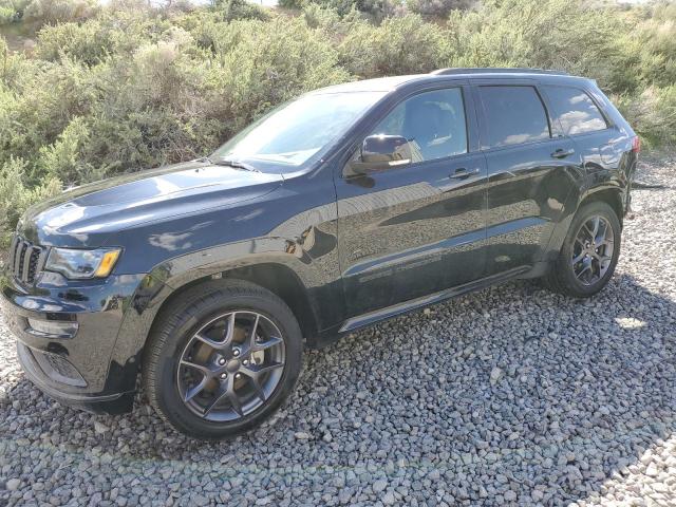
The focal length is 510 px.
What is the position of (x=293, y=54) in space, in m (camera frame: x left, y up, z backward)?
(0.72, 3.21, -8.26)

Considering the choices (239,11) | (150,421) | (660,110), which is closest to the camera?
(150,421)

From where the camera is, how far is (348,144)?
9.74 feet

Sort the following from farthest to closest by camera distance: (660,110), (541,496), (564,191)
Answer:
(660,110), (564,191), (541,496)

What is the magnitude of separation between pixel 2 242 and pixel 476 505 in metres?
5.14

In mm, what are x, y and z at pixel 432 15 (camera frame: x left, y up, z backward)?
(-3886, 9792, -21031)

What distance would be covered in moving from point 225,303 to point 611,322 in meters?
3.03

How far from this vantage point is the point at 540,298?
4.37 meters

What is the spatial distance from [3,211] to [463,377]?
4846mm

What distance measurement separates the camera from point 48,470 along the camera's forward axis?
8.40ft

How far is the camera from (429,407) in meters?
3.00

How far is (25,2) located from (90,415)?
17.0 m

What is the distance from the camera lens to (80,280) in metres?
2.34

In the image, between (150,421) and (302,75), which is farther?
(302,75)

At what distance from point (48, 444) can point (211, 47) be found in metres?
9.77

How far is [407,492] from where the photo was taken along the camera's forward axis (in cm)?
239

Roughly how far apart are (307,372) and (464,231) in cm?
140

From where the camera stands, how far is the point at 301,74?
8391 mm

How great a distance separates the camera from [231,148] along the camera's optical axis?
3.70 metres

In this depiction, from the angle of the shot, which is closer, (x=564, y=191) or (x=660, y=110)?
(x=564, y=191)

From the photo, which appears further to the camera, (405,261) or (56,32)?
(56,32)

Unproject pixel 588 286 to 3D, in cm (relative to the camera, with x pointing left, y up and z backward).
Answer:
(-208, -28, -425)

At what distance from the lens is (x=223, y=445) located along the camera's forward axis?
9.02ft
